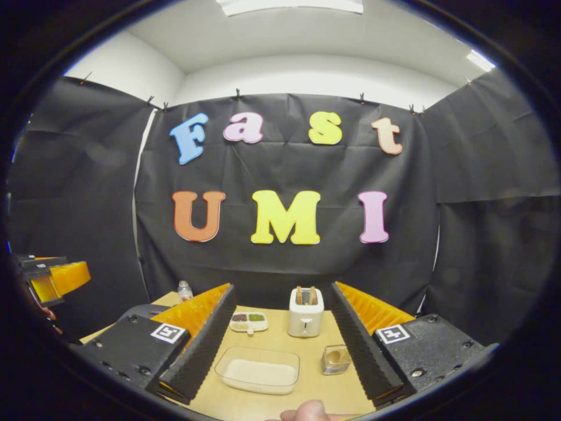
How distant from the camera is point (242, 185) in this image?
1013mm

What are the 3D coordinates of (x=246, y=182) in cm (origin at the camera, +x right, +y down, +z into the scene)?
(-18.4, -17.7, 100.8)

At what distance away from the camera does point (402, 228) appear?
3.022 ft

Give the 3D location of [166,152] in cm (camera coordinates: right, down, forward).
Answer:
(-74.3, -43.0, 101.3)

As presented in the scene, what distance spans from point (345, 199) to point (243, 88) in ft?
3.949

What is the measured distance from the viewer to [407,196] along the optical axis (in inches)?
37.29

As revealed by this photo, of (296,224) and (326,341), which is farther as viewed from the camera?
(296,224)

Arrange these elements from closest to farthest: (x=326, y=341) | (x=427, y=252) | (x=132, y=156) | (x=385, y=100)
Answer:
(x=326, y=341) < (x=132, y=156) < (x=427, y=252) < (x=385, y=100)

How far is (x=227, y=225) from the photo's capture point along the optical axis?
98.3cm

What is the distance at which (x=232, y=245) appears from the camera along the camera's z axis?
3.177ft

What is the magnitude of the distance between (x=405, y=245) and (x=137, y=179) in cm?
170.2

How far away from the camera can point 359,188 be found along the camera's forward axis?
981 millimetres

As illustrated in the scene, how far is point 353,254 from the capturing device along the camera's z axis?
925mm

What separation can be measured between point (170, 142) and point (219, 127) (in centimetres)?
35.2

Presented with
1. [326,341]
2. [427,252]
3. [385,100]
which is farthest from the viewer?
[385,100]

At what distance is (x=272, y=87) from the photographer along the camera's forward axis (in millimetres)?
1132

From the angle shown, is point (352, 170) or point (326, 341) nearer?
point (326, 341)

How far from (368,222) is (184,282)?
3.182ft

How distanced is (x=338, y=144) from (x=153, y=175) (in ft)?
3.794

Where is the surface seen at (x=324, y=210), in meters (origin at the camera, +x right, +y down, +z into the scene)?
(0.235, -0.002, 0.978)

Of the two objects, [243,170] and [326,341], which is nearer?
[326,341]

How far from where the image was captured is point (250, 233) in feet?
3.204

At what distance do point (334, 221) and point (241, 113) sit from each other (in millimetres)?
941
